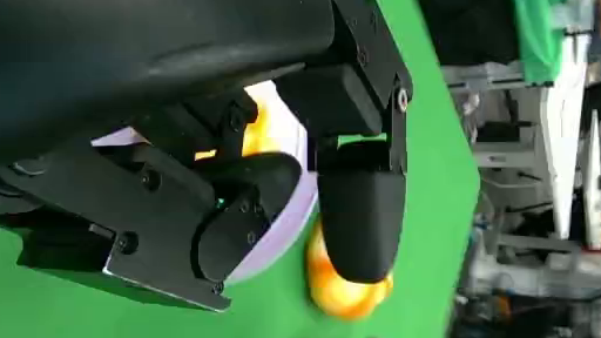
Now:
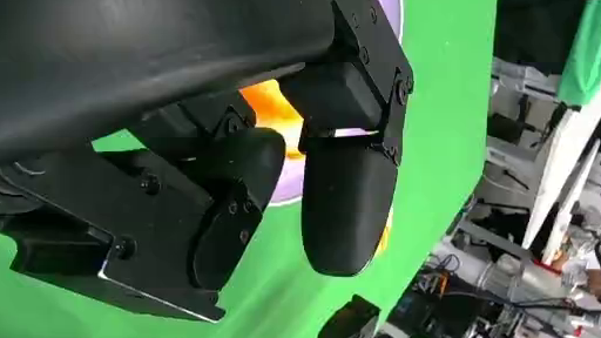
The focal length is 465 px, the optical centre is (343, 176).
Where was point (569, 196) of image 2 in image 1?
[590, 173]
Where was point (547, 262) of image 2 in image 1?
[597, 246]
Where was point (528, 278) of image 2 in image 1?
[585, 269]
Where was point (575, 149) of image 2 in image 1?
[571, 125]
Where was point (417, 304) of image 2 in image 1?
[486, 337]
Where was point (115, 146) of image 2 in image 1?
hidden
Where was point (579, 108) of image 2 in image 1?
[552, 83]
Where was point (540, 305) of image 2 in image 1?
out of view
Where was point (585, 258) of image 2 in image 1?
out of view
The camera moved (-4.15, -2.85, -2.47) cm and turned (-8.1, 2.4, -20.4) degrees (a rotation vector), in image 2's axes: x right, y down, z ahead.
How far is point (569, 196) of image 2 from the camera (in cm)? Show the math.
Match in image 1: (590, 173)
Lens distortion: small
With the camera's turn undone = (590, 173) rotated by (8.1, -2.4, 20.4) degrees = (563, 190)
Parallax in x = 563 - 569 = -6 px, too small to triangulate
Depth ≈ 243.1 cm
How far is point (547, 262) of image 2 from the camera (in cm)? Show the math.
Match in image 1: (597, 246)
Lens distortion: small
With the camera's turn undone = (597, 246) rotated by (8.1, -2.4, 20.4) degrees = (540, 257)
Parallax in x = 540 - 547 = -7 px, too small to triangulate
Depth ≈ 255.3 cm
